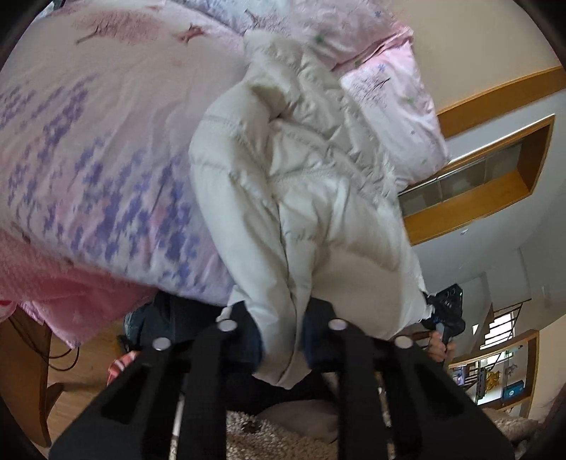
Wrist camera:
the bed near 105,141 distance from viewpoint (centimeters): 9.2
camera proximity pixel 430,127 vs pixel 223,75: pixel 223,75
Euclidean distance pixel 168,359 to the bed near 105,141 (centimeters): 12.5
